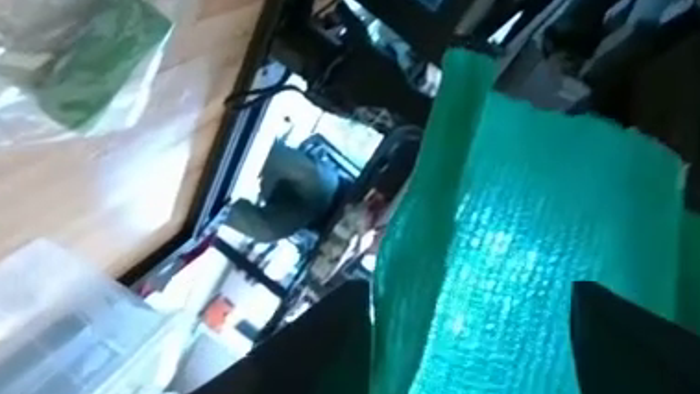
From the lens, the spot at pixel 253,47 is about 67.6 centimetres away.
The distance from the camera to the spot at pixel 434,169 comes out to 13.2 centimetres.
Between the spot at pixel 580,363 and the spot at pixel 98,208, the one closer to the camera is the spot at pixel 580,363.
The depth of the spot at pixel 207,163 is 81.3 centimetres.
